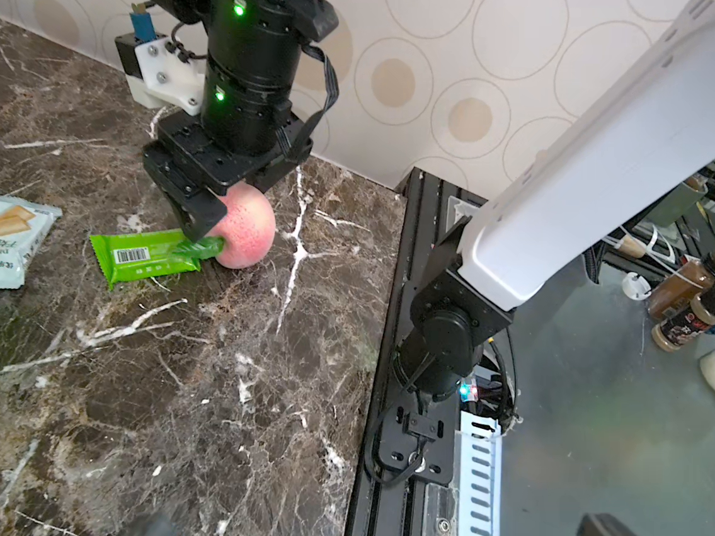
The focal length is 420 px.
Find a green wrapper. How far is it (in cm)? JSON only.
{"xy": [145, 254], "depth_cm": 37.7}
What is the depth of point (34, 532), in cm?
26.1
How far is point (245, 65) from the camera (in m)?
0.261
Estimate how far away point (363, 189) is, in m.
0.563
